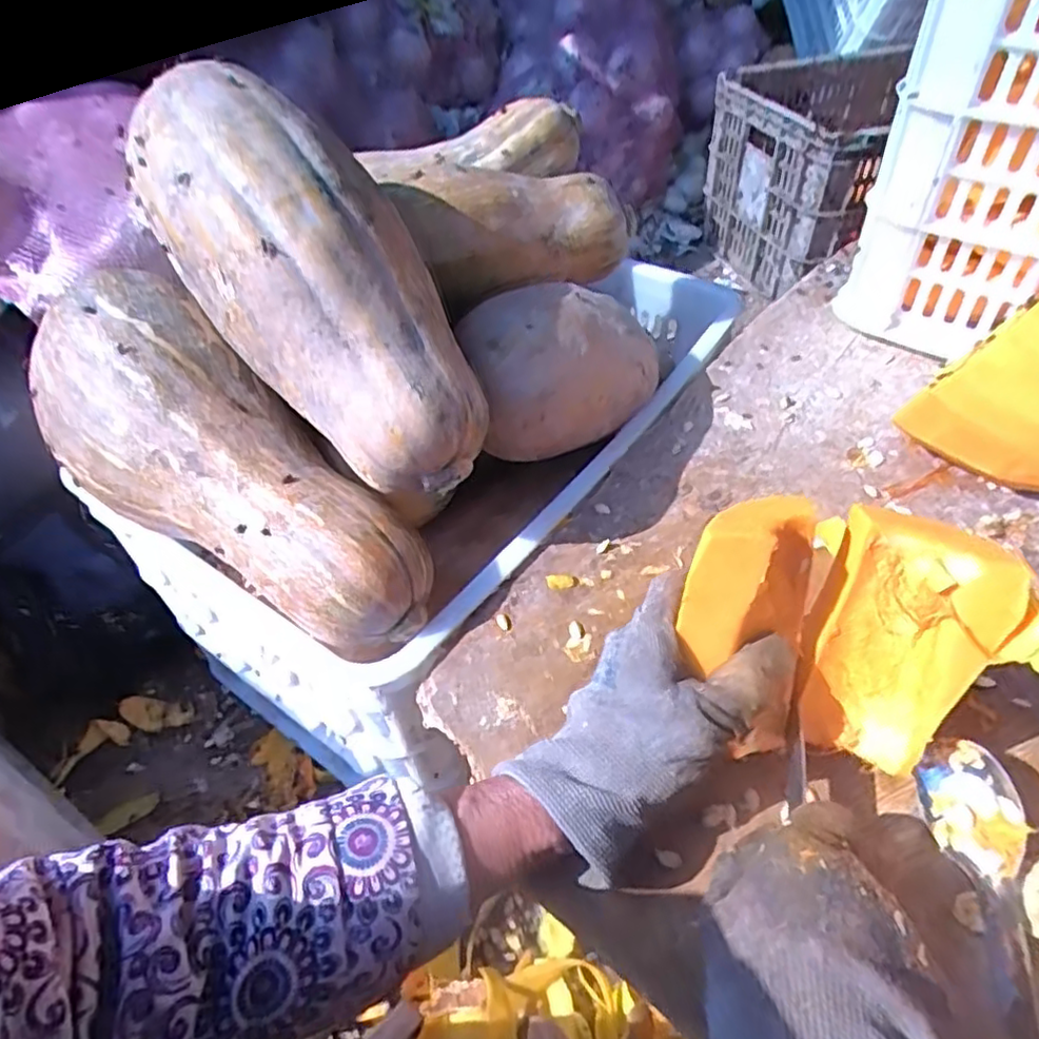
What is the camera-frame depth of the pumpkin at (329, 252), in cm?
39.0
